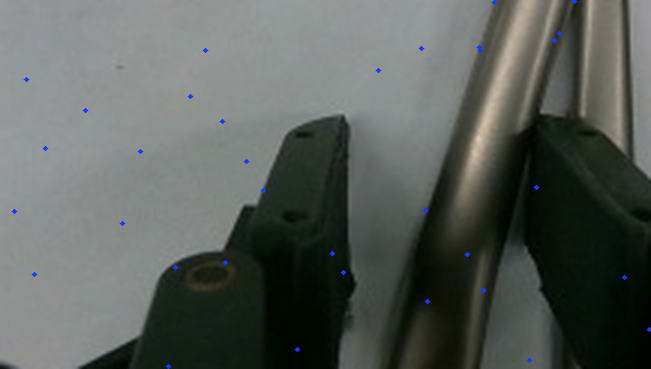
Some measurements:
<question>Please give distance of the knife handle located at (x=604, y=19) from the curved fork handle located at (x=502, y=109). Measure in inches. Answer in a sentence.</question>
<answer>The curved fork handle located at (x=502, y=109) lies at a distance from the knife handle located at (x=604, y=19) of about 0.9 inches.</answer>
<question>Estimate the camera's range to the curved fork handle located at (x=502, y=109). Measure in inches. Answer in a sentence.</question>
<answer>From where the picture was taken, the curved fork handle located at (x=502, y=109) is about 4.0 inches away.</answer>
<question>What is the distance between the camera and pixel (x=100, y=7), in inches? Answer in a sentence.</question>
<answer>From the viewpoint of this photo, pixel (x=100, y=7) is 4.3 inches away.</answer>
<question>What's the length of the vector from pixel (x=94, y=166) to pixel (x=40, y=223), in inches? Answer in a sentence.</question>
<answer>The 3D distance between pixel (x=94, y=166) and pixel (x=40, y=223) comes to 0.5 inches.</answer>
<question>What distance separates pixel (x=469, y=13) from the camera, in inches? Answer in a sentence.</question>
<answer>Relative to the camera, pixel (x=469, y=13) sits at a depth of 4.1 inches.</answer>
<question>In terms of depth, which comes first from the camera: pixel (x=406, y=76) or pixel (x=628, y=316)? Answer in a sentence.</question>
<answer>In this photo, of pixel (x=406, y=76) and pixel (x=628, y=316), the one closer to the camera is pixel (x=628, y=316).</answer>
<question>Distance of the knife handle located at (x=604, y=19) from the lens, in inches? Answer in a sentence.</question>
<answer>The depth of the knife handle located at (x=604, y=19) is 4.0 inches.</answer>
